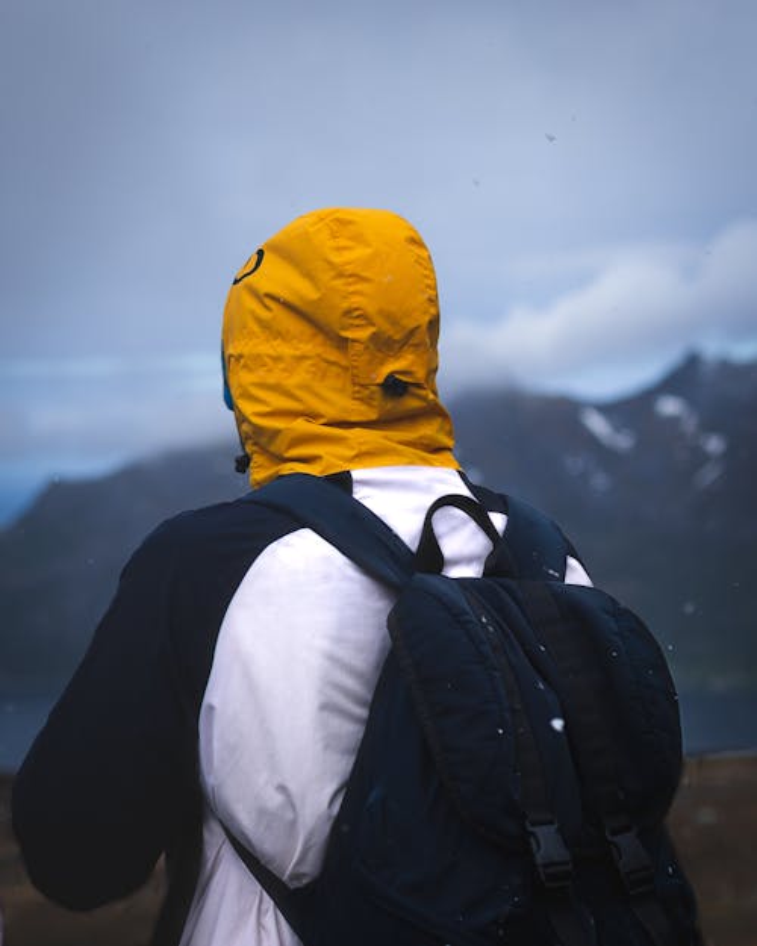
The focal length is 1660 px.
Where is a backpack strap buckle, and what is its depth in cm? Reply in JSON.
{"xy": [632, 860], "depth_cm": 156.0}
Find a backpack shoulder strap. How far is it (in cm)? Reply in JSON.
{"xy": [341, 524], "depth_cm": 166.3}
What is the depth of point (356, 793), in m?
1.552
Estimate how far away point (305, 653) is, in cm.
160.2
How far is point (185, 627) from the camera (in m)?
1.638
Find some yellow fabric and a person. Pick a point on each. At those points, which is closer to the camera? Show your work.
Yellow fabric: at (335, 348), depth ≈ 179.5 cm
Person: at (256, 603), depth ≈ 161.3 cm
Depths: 161.3 < 179.5
Closer to the camera: person
